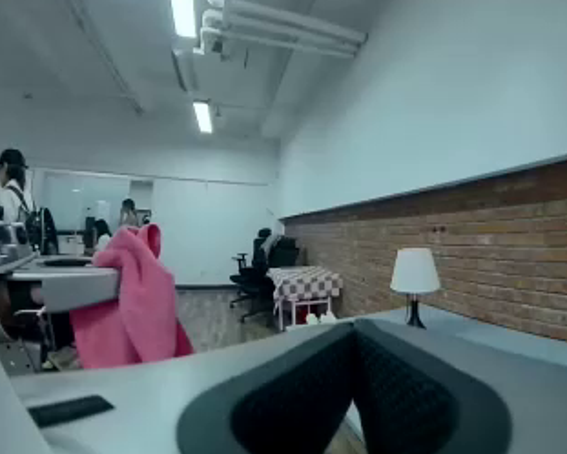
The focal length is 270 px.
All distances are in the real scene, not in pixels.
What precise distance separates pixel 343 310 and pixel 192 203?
11.357 ft

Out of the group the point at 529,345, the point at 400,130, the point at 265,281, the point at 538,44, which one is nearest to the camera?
the point at 538,44

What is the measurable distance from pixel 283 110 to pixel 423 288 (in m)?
3.612

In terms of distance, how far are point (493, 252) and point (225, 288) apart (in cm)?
464.8

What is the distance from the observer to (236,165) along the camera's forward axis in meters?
5.133

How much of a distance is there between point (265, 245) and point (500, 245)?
3.731 m

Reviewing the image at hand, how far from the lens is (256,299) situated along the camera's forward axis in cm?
394.9

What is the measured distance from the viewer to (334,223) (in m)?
2.784

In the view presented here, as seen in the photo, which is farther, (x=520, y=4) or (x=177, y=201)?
(x=177, y=201)

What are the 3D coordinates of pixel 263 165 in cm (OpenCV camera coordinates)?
(-40.6, -116.8, 524.1)

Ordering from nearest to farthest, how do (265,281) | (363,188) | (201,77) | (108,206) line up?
1. (363,188)
2. (201,77)
3. (265,281)
4. (108,206)

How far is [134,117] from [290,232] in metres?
3.495

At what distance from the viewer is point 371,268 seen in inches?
80.09

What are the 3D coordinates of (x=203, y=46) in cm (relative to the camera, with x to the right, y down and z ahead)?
(-77.3, -150.7, 210.7)

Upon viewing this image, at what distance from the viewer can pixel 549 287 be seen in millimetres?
693

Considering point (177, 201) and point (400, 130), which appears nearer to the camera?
point (400, 130)

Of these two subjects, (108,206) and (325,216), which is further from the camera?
(108,206)

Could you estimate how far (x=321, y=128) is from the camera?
2.781 metres

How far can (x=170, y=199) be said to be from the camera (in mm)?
4898

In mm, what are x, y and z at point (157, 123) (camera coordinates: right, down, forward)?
(-2355, -1783, 4783)

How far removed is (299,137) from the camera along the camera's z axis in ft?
12.275

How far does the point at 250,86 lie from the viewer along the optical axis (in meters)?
3.477

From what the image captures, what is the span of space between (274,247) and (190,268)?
182.5 cm
